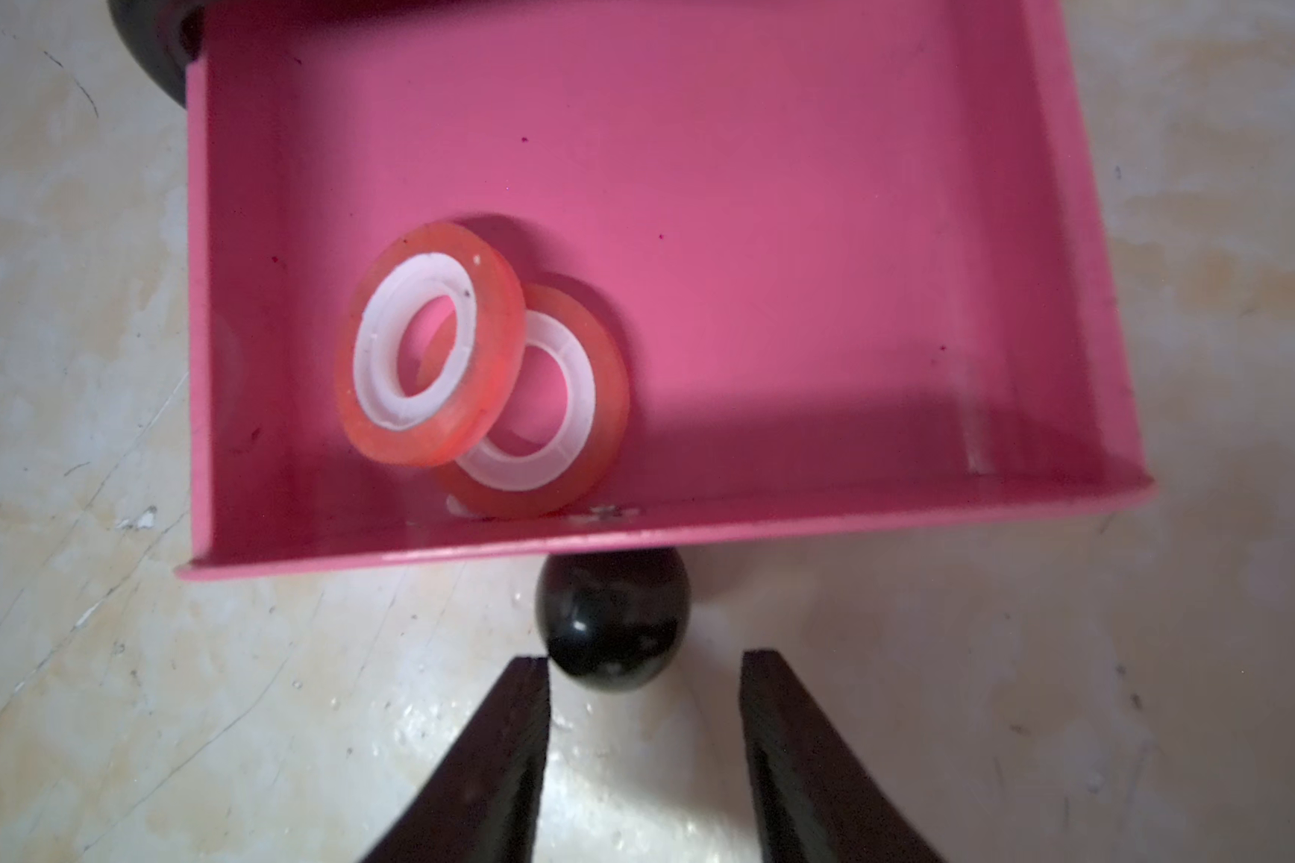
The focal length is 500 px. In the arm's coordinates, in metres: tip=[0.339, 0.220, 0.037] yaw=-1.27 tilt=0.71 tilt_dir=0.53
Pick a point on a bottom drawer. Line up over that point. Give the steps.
Bottom drawer: at (769, 201)
Where the gripper would land: (640, 695)
Error right in the picture ~ 0.029 m
Error up in the picture ~ 0.098 m
Picture right, in the arm's axes = (cos(yaw), sin(yaw)) = (cos(-1.27), sin(-1.27)) = (0.296, -0.955)
Picture up, in the arm's axes = (-sin(yaw), cos(yaw)) = (0.955, 0.296)
Move = error right * picture right + error up * picture up = 0.029 * (0.296, -0.955) + 0.098 * (0.955, 0.296) = (0.102, 0.001) m
Goal = tip + move = (0.339, 0.220) + (0.102, 0.001) = (0.441, 0.221) m
Distance to move = sqrt(0.102**2 + 0.001**2) = 0.102 m
Lined up already (within 0.02 m)? 0.102 >= 0.02, so no
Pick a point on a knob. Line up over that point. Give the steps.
Knob: at (614, 624)
Where the gripper would land: (640, 695)
Error right in the picture ~ -0.003 m
Error up in the picture ~ 0.014 m
Picture right, in the arm's axes = (cos(yaw), sin(yaw)) = (cos(-1.27), sin(-1.27)) = (0.296, -0.955)
Picture up, in the arm's axes = (-sin(yaw), cos(yaw)) = (0.955, 0.296)
Move = error right * picture right + error up * picture up = -0.003 * (0.296, -0.955) + 0.014 * (0.955, 0.296) = (0.012, 0.007) m
Goal = tip + move = (0.339, 0.220) + (0.012, 0.007) = (0.351, 0.227) m
Distance to move = sqrt(0.012**2 + 0.007**2) = 0.014 m
Lined up already (within 0.02 m)? 0.014 < 0.02, so yes
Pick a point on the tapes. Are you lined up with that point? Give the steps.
Tapes: at (495, 378)
Where the gripper would land: (640, 695)
Error right in the picture ~ -0.032 m
Error up in the picture ~ 0.059 m
Picture right, in the arm's axes = (cos(yaw), sin(yaw)) = (cos(-1.27), sin(-1.27)) = (0.296, -0.955)
Picture up, in the arm's axes = (-sin(yaw), cos(yaw)) = (0.955, 0.296)
Move = error right * picture right + error up * picture up = -0.032 * (0.296, -0.955) + 0.059 * (0.955, 0.296) = (0.047, 0.048) m
Goal = tip + move = (0.339, 0.220) + (0.047, 0.048) = (0.386, 0.268) m
Distance to move = sqrt(0.047**2 + 0.048**2) = 0.067 m
Lined up (within 0.02 m)? 0.067 >= 0.02, so no
